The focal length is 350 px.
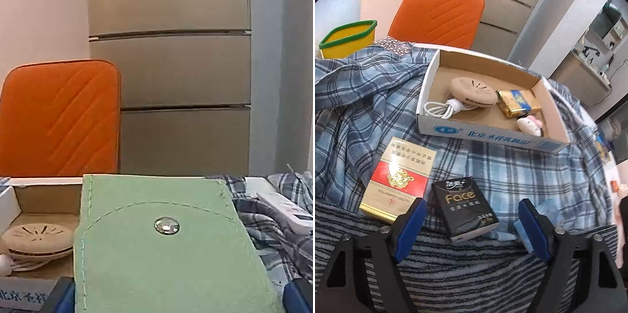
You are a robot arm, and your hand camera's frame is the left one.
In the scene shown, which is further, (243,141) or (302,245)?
(243,141)

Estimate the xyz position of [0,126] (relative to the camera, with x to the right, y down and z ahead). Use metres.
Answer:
(-0.385, -0.081, 0.814)

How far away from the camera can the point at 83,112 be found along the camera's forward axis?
726mm

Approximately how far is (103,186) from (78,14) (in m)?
1.600

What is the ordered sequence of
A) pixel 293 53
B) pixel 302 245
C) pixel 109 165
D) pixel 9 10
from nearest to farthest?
pixel 302 245 → pixel 109 165 → pixel 293 53 → pixel 9 10

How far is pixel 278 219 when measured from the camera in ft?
1.174

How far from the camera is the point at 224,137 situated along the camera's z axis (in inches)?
46.13

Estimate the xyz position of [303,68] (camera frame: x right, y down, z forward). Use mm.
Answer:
(567, -355, 1270)

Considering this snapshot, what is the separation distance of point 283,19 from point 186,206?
1.609 m

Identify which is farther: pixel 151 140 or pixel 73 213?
pixel 151 140

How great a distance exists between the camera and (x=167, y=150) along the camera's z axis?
1201 millimetres

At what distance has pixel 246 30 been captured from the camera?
1.057m

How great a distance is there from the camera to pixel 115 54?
43.71 inches

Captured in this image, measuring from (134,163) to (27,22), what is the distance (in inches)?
38.12

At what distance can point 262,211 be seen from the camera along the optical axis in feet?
1.287

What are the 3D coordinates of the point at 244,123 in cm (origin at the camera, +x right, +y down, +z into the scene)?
(29.3, -11.4, 115.2)

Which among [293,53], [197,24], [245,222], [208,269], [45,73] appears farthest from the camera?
[293,53]

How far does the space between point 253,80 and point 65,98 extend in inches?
44.00

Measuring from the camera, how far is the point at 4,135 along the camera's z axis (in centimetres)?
81.0

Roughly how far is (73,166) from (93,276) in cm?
64.8

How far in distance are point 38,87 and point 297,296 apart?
77.1 cm

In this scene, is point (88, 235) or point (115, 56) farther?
point (115, 56)

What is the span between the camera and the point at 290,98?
4.797ft
